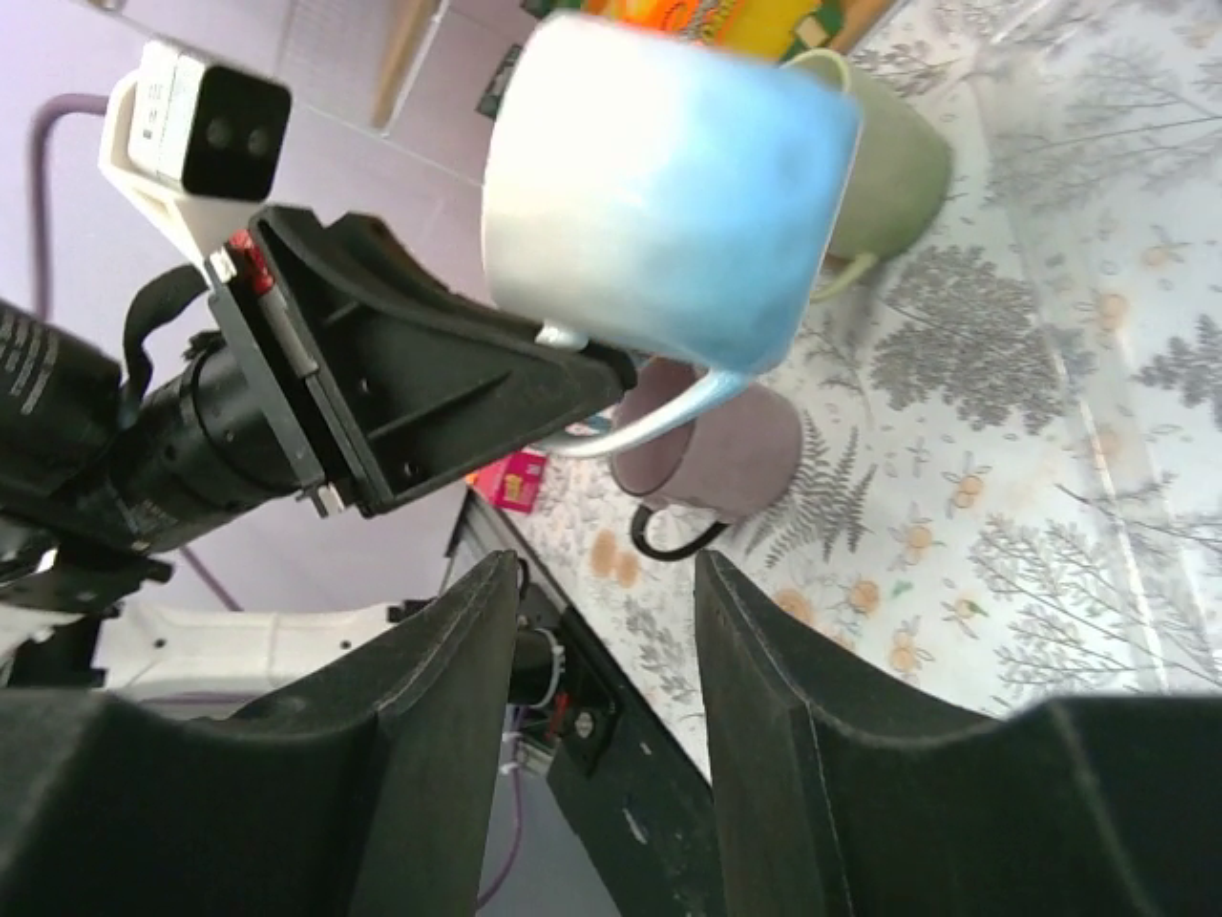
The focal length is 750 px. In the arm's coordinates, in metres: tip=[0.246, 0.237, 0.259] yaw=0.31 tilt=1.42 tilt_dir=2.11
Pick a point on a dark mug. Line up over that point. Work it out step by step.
Dark mug: pixel (728, 463)
Going straight down, the gripper lands at: (1167, 672)
Error right in the image ≈ -0.168 m
Error up in the image ≈ 0.135 m
Image right, in the arm's axes = (cos(yaw), sin(yaw)) = (cos(0.31), sin(0.31)) = (0.952, 0.305)
Image up, in the arm's axes = (-sin(yaw), cos(yaw)) = (-0.305, 0.952)
Move = error right · image right + error up · image up = -0.168 · (0.952, 0.305) + 0.135 · (-0.305, 0.952) = (-0.201, 0.077) m
Goal = tip + move = (0.246, 0.237) + (-0.201, 0.077) = (0.045, 0.314) m
Length of the move = √((-0.201)² + 0.077²) = 0.215 m
Lined up before the move (within 0.02 m)? 0.215 ≥ 0.02, so no
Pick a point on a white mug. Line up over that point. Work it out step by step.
White mug: pixel (669, 176)
Going straight down, the gripper lands at: (1167, 672)
Error right in the image ≈ 0.011 m (measured parallel to the ground, though from here the point appears left of the landing spot)
Error up in the image ≈ 0.099 m
Image right, in the arm's axes = (cos(yaw), sin(yaw)) = (cos(0.31), sin(0.31)) = (0.952, 0.305)
Image up, in the arm's axes = (-sin(yaw), cos(yaw)) = (-0.305, 0.952)
Move = error right · image right + error up · image up = 0.011 · (0.952, 0.305) + 0.099 · (-0.305, 0.952) = (-0.020, 0.098) m
Goal = tip + move = (0.246, 0.237) + (-0.020, 0.098) = (0.226, 0.335) m
Length of the move = √((-0.020)² + 0.098²) = 0.100 m
Lined up before the move (within 0.02 m)? 0.100 ≥ 0.02, so no
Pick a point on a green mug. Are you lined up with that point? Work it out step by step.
Green mug: pixel (902, 170)
Going straight down, the gripper lands at: (1167, 672)
Error right in the image ≈ -0.037 m
Error up in the image ≈ 0.252 m
Image right, in the arm's axes = (cos(yaw), sin(yaw)) = (cos(0.31), sin(0.31)) = (0.952, 0.305)
Image up, in the arm's axes = (-sin(yaw), cos(yaw)) = (-0.305, 0.952)
Move = error right · image right + error up · image up = -0.037 · (0.952, 0.305) + 0.252 · (-0.305, 0.952) = (-0.112, 0.229) m
Goal = tip + move = (0.246, 0.237) + (-0.112, 0.229) = (0.134, 0.466) m
Length of the move = √((-0.112)² + 0.229²) = 0.255 m
Lined up (within 0.02 m)? 0.255 ≥ 0.02, so no
